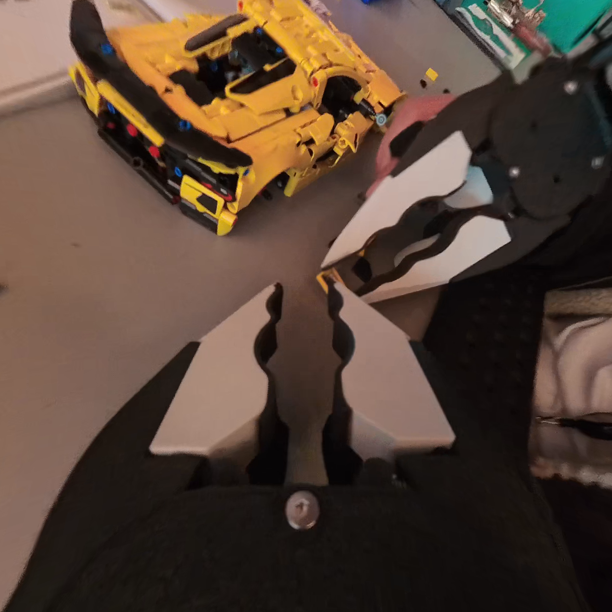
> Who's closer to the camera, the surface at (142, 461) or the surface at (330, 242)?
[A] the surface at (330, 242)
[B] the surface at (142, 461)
B
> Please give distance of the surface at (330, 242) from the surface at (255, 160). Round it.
3 inches
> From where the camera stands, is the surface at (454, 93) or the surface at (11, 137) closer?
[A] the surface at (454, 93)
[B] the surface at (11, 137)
B
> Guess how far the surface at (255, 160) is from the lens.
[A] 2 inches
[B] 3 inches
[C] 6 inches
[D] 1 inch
C
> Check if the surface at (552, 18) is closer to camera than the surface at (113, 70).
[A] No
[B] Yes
A
